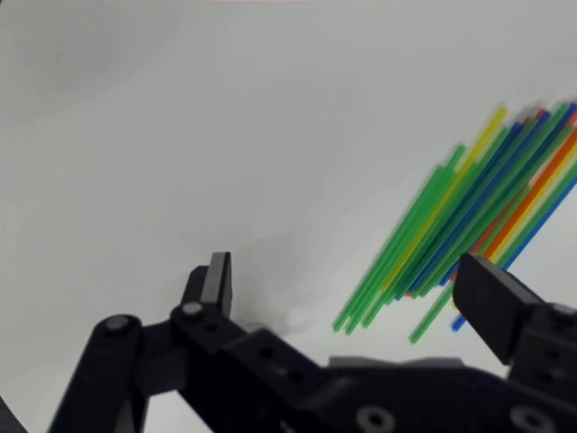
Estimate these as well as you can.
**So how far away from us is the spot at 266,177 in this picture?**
17.9 in.

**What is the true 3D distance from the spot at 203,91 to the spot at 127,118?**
3.3 in.

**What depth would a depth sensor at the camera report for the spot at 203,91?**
16.2 in.

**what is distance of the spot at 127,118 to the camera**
16.3 in.

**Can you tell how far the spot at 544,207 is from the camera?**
19.7 in.

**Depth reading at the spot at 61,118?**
16.0 in.

